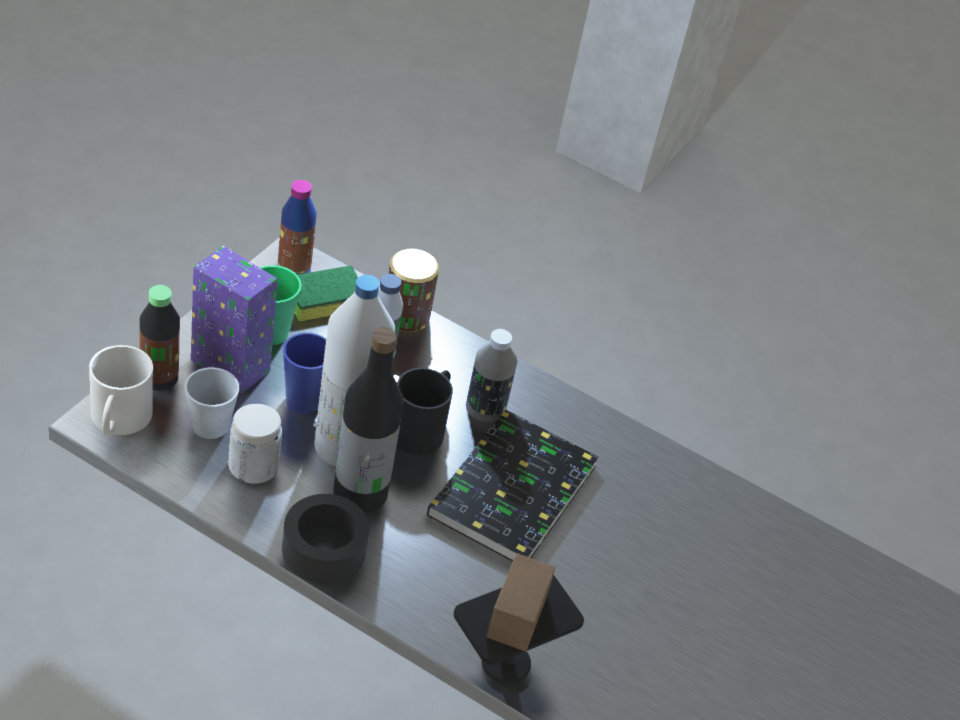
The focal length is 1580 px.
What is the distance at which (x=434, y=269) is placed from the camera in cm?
235.9

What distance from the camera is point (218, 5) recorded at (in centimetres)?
457.5

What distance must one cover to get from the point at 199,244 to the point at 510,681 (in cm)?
210.2

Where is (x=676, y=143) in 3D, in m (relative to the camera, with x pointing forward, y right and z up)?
(4.327, 0.538, 0.593)

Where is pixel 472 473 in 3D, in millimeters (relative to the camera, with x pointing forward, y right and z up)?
(2204, -10, -158)

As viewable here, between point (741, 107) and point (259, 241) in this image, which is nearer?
point (259, 241)

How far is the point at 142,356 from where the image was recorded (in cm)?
217.9

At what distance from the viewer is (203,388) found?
7.237 ft

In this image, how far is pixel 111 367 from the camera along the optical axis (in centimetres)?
219.8

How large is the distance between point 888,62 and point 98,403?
3.431 m

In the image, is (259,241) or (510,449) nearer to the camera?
(510,449)

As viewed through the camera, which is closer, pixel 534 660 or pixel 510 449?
pixel 534 660

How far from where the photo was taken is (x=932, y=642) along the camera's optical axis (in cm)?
214.1

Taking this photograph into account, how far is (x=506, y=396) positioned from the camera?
228.4 cm

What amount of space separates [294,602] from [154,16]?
206.3 cm

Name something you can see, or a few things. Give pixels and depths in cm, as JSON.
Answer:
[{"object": "cup", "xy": [211, 401], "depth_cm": 222.4}, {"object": "book", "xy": [513, 487], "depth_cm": 219.7}]

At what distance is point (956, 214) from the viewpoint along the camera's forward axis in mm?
4397

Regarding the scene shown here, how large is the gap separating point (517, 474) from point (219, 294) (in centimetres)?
48.3
